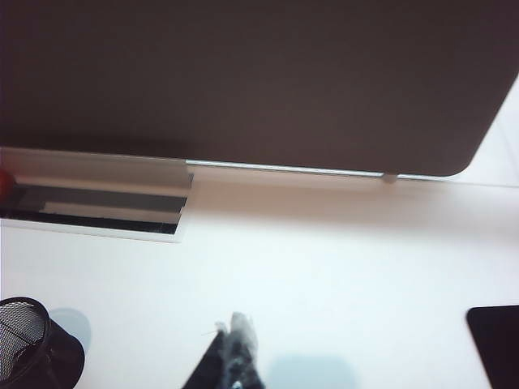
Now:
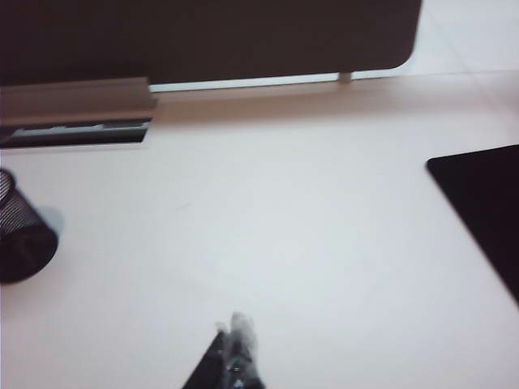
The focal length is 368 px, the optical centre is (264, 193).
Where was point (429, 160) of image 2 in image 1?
[471, 310]
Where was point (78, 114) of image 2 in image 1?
[111, 183]
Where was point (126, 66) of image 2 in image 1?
[165, 144]
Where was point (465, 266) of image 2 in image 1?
out of view
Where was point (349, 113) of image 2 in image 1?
[391, 227]
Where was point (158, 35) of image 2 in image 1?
[201, 125]
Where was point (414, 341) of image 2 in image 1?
out of view
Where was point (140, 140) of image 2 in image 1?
[173, 231]
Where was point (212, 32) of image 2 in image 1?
[257, 130]
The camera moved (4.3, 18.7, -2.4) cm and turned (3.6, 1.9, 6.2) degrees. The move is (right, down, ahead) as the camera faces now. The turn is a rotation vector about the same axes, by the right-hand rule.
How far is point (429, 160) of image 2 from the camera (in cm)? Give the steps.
Match in image 1: (471, 310)
Lens distortion: small
Without the rotation = (471, 310) rotated by (-3.6, -1.9, -6.2) degrees = (472, 311)
Disparity in y = 311 - 160 = 151 px
Pixels from centre = 311 - 193 = 118 px
Depth = (focal length * move down - pixels from centre * move ahead) / disparity = (368 * 18.7 - 118 * (-2.4)) / 151 = (6881.6 - (-283.2)) / 151 = 7164.8 / 151 = 47.4 cm
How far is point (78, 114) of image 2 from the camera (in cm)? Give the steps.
Match in image 1: (111, 183)
Lens distortion: small
Without the rotation = (111, 183) rotated by (-3.6, -1.9, -6.2) degrees = (97, 224)
Disparity in y = 224 - 114 = 110 px
Pixels from centre = 224 - 193 = 31 px
Depth = (focal length * move down - pixels from centre * move ahead) / disparity = (368 * 18.7 - 31 * (-2.4)) / 110 = (6881.6 - (-74.4)) / 110 = 6956 / 110 = 63.2 cm
